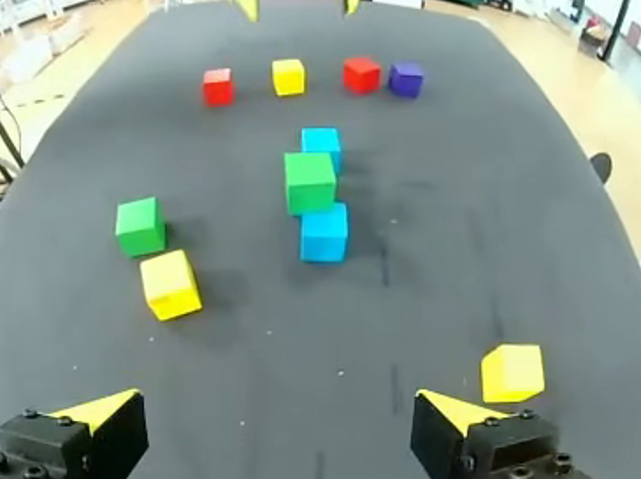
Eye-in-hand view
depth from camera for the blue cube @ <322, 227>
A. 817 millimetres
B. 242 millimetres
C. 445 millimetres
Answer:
B.
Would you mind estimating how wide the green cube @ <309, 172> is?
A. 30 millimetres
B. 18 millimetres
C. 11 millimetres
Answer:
A.
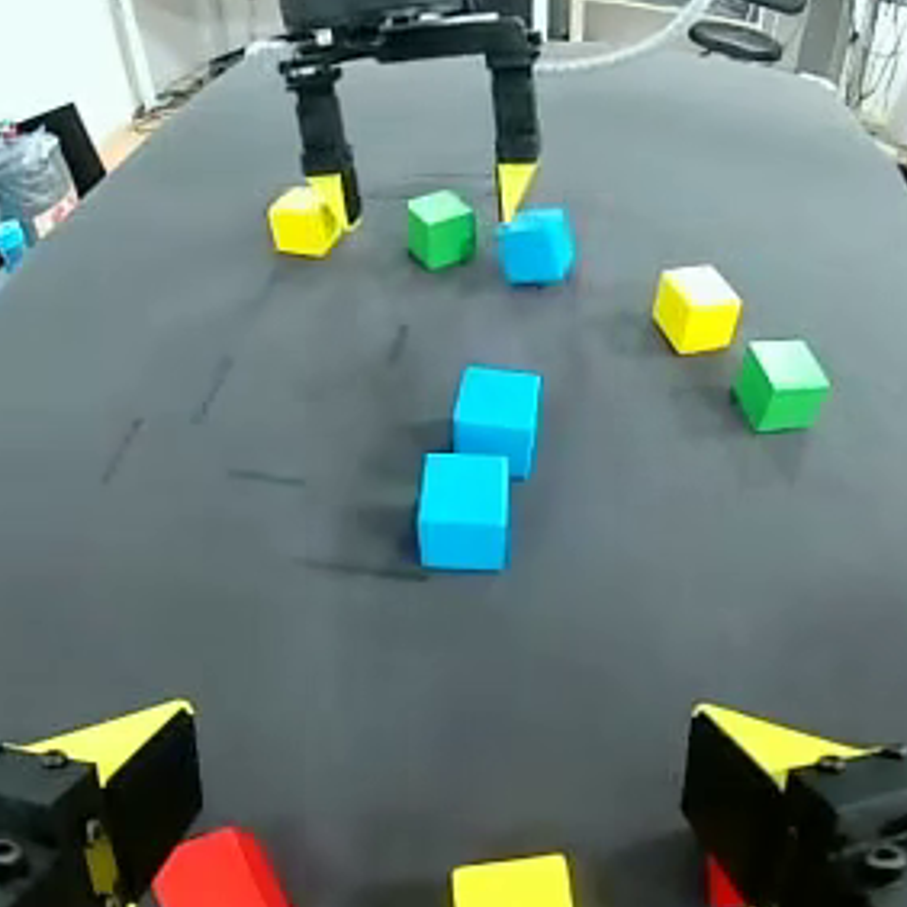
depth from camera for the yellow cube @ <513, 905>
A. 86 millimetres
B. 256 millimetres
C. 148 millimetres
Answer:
C.
